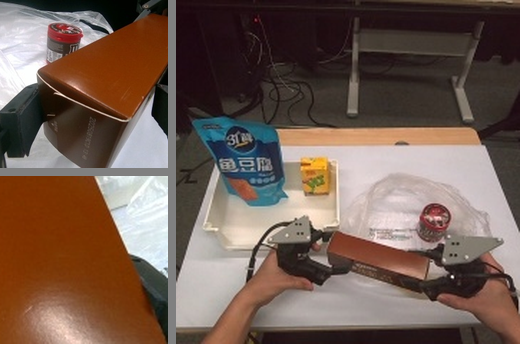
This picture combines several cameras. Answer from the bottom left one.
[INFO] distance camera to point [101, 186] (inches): 10.4
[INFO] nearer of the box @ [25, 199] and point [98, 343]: point [98, 343]
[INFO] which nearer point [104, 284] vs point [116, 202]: point [104, 284]
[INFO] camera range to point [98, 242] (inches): 3.8
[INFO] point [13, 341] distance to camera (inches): 2.7
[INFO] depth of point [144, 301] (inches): 3.3
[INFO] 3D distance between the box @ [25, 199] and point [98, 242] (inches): 1.2
